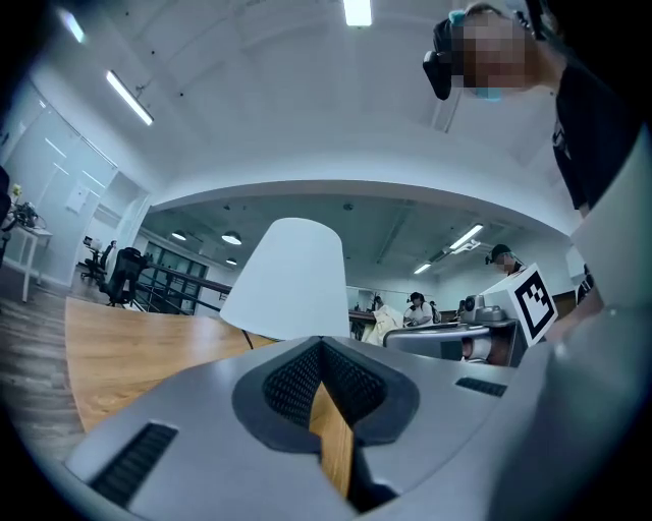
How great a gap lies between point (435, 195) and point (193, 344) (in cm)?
192.5

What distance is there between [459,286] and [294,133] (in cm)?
702.7

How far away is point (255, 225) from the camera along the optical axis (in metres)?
4.514

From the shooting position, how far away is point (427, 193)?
1.210 metres

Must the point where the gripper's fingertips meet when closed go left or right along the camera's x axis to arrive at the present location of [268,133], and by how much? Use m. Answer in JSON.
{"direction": "left", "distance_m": 0.868}

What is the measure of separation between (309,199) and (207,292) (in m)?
7.380

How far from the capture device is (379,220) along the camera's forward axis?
3.565 meters

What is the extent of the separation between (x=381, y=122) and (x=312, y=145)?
1.001 meters

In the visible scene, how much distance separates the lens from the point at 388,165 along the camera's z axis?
133.4cm

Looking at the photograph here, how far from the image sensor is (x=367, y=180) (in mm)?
1263

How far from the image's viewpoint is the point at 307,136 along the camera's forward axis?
1.689m

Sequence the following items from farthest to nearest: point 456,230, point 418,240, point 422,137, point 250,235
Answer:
point 250,235
point 418,240
point 456,230
point 422,137

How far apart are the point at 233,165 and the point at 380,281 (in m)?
5.651

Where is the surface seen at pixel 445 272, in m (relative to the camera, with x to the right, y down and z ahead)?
(5.009, 0.507, 5.399)

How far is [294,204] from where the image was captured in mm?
3506

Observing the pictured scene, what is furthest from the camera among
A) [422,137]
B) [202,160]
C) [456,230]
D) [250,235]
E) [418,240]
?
[250,235]

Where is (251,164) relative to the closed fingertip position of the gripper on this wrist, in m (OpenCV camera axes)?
(-0.951, -1.286, 1.568)

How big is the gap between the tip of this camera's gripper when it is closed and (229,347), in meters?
0.601

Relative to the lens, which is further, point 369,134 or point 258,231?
point 258,231

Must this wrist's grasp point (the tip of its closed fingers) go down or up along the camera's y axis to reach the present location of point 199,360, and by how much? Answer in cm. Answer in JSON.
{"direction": "down", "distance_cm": 23.4}

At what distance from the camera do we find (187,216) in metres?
4.244

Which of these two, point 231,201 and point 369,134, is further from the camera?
point 231,201

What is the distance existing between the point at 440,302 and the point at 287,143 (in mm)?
6969

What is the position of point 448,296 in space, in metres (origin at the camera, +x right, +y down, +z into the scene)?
(4.907, 1.454, 5.033)

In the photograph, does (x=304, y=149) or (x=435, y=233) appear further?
(x=435, y=233)

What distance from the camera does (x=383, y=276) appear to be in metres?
5.746

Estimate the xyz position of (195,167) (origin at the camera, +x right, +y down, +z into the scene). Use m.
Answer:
(-2.363, -1.698, 2.053)
